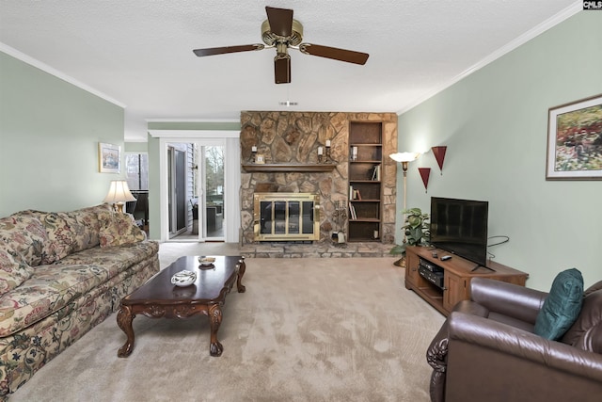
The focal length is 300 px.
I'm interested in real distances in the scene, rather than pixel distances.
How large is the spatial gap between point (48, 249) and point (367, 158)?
4.68 meters

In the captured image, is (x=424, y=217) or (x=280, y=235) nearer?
(x=424, y=217)

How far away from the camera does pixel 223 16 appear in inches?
86.5

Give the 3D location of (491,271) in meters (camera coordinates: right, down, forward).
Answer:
(1.60, 0.59, 2.52)

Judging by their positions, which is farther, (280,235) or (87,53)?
(280,235)

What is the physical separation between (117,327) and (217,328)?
1070 mm

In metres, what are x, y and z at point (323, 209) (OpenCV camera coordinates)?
(0.40, 0.15, 5.37)

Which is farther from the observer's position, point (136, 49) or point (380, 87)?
point (380, 87)

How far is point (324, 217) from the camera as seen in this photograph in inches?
212

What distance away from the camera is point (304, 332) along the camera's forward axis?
2439 mm

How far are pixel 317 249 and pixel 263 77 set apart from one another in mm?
2773

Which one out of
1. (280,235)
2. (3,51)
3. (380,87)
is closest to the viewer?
(3,51)

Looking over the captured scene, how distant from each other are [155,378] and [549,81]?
3.48 m

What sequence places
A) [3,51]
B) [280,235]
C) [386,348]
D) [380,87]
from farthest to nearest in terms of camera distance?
[280,235] > [380,87] > [3,51] > [386,348]

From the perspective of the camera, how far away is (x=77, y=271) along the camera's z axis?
7.89 ft

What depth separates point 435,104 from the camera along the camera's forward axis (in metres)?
4.01

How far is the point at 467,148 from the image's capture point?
10.7 ft

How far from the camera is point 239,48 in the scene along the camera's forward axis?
2.15 metres

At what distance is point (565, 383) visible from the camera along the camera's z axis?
1.18m

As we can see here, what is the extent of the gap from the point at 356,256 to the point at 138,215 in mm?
5843

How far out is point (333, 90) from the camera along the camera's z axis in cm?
404

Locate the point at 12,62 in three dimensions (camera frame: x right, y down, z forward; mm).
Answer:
(-2730, -1309, 2842)

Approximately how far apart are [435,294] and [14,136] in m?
4.45
